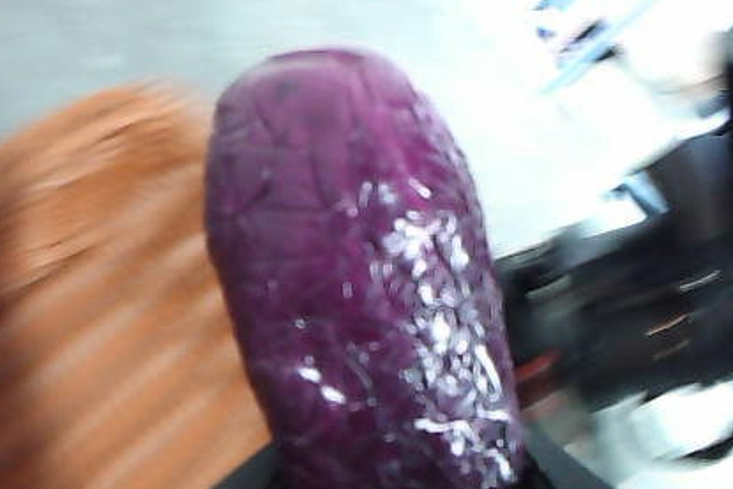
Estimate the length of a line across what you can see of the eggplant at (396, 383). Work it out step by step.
Real span: about 3.2 cm
Opposite edges: (265, 413), (508, 359)
Span in the image = sqrt((508 - 265)^2 + (413 - 359)^2) = 249 px
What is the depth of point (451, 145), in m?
0.10
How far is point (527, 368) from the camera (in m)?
0.31
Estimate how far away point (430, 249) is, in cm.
9.5
